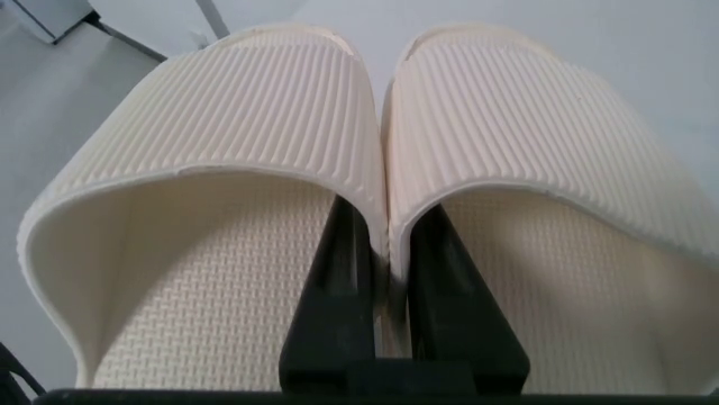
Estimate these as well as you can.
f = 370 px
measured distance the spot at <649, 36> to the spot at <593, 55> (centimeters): 5.0
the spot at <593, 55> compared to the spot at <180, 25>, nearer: spot at <593, 55>
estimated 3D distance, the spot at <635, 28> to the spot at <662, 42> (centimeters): 2.4
